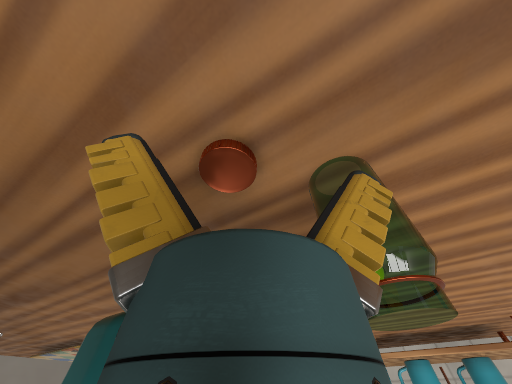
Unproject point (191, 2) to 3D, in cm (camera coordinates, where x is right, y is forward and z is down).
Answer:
(-4.0, 12.1, -11.8)

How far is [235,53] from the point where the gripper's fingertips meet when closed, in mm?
92

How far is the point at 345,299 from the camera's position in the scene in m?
0.043

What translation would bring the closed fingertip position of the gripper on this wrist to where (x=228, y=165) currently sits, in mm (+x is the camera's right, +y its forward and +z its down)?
(-23, 71, -15)

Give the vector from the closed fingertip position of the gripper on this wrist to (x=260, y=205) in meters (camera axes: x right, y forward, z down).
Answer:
(0.009, 0.133, 0.028)

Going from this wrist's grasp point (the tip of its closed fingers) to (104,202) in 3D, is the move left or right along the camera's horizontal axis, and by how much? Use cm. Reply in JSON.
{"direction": "left", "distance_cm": 4.7}

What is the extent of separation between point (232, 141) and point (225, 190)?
55mm

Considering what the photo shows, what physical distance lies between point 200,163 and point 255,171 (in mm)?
54

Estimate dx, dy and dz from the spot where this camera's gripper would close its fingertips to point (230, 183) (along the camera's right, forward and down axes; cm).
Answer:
(-2.4, 8.7, 0.2)

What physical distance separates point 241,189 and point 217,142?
0.056 meters

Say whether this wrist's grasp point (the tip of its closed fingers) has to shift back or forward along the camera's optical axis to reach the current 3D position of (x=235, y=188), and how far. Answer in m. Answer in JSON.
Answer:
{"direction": "forward", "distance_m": 0.092}

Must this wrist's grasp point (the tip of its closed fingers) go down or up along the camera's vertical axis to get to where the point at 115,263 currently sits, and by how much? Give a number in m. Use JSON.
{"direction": "down", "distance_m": 0.030}

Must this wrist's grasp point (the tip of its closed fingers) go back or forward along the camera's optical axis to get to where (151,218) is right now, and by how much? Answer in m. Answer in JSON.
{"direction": "back", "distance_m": 0.055}

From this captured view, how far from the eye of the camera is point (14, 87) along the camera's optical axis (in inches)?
6.05

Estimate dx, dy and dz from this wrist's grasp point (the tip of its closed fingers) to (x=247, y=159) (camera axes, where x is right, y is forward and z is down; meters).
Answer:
(-0.005, 0.066, -0.020)

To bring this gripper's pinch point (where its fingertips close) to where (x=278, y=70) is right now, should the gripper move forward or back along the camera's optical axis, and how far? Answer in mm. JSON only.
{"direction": "forward", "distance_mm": 29}

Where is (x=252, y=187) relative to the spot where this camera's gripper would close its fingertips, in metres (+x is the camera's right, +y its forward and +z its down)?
(-0.001, 0.111, 0.005)

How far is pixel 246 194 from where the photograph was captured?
0.237m

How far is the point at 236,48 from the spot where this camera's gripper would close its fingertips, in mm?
94

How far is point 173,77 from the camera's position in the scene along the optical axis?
0.150 meters
